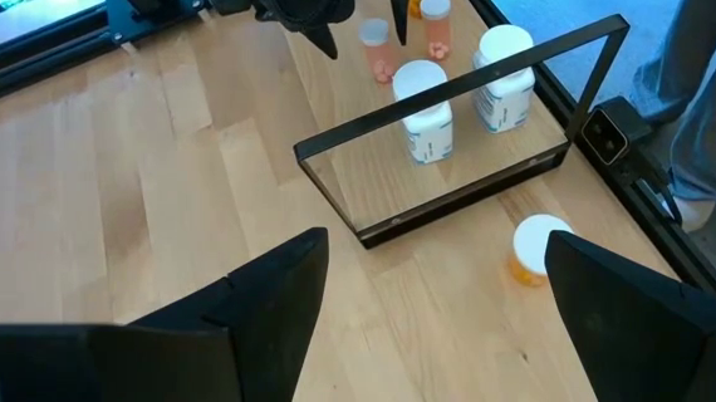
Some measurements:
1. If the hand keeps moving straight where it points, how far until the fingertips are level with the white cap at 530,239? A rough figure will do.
17 centimeters
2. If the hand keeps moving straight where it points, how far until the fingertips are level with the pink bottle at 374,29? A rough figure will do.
28 centimeters
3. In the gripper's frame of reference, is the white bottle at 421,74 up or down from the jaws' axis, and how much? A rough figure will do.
up by 3 centimeters
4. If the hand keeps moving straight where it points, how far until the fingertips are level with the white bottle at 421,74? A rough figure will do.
21 centimeters
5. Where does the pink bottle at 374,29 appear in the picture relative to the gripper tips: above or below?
above
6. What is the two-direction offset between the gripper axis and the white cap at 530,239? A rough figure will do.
right by 8 centimeters / down by 9 centimeters
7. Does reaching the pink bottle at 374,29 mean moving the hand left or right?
left
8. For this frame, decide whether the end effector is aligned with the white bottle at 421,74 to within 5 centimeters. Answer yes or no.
yes
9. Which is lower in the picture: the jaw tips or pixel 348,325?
pixel 348,325
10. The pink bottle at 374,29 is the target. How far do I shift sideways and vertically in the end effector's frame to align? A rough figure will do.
left by 3 centimeters / up by 6 centimeters
